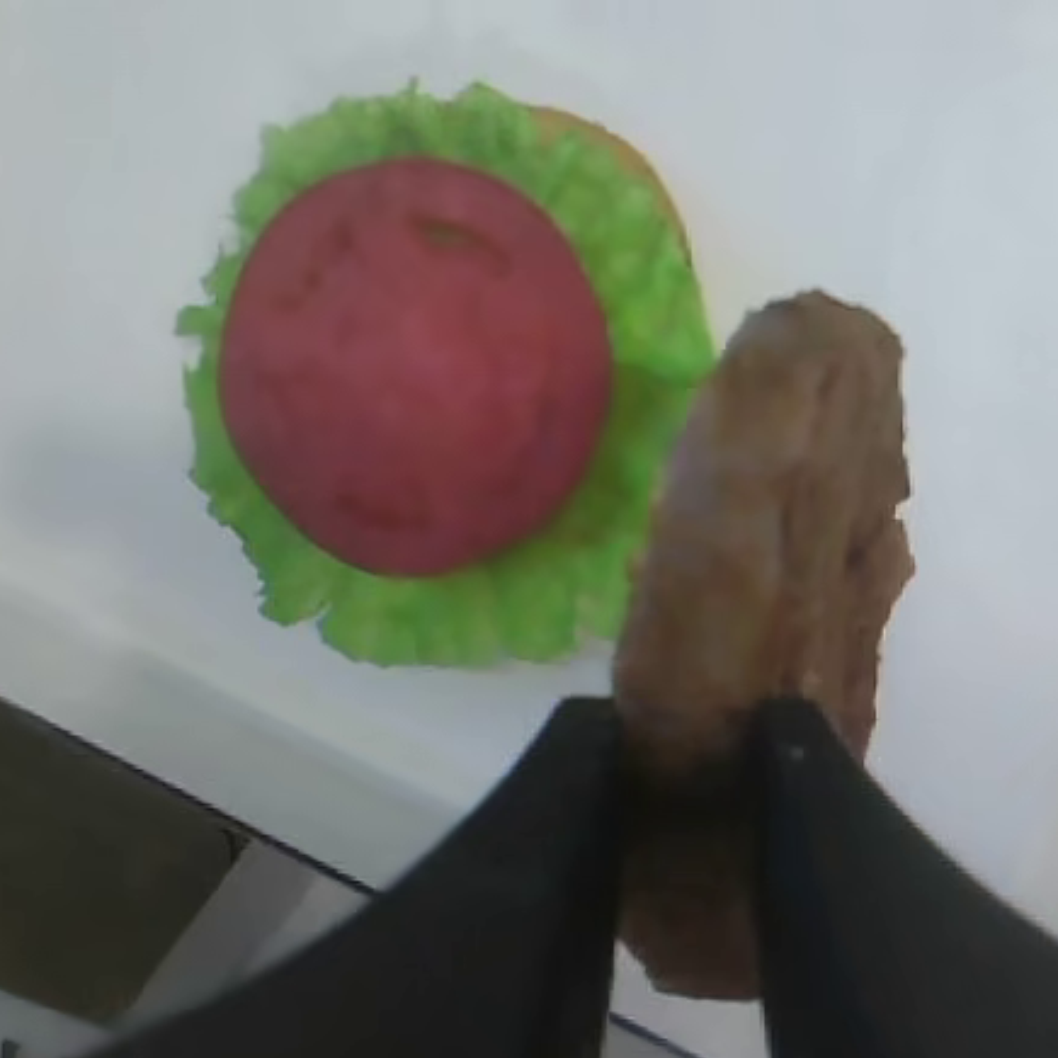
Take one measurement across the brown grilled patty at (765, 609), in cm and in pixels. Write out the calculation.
Actual size ≈ 7.7 cm
Endpoints: (665, 990), (846, 305)
Size in pixels = √((846 − 665)² + (990 − 305)²) = 709 px
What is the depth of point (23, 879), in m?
1.157
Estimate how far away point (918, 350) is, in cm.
25.1
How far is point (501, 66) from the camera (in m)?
0.259
